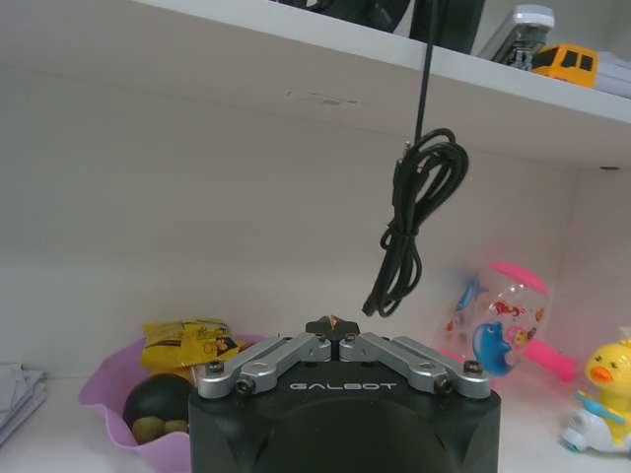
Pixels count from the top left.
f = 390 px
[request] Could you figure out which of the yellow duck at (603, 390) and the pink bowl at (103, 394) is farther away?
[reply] From the camera's viewpoint, the farther of the yellow duck at (603, 390) and the pink bowl at (103, 394) is the yellow duck.
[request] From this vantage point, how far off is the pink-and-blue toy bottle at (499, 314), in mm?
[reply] In camera coordinates, the pink-and-blue toy bottle at (499, 314) has a depth of 488 millimeters.
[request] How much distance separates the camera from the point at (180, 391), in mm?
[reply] By my estimate, the point at (180, 391) is 331 millimeters from the camera.
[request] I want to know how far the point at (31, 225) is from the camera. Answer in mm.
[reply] The image puts the point at (31, 225) at a depth of 391 millimeters.
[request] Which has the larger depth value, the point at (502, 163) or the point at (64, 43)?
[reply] Of the point at (502, 163) and the point at (64, 43), the one sitting further away is the point at (502, 163).
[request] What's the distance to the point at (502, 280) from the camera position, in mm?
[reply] From the lens, the point at (502, 280) is about 515 millimeters away.
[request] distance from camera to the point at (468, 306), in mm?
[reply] The point at (468, 306) sits 531 millimeters from the camera.
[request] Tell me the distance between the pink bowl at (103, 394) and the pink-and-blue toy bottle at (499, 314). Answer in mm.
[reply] The vector from the pink bowl at (103, 394) to the pink-and-blue toy bottle at (499, 314) has a length of 448 millimeters.
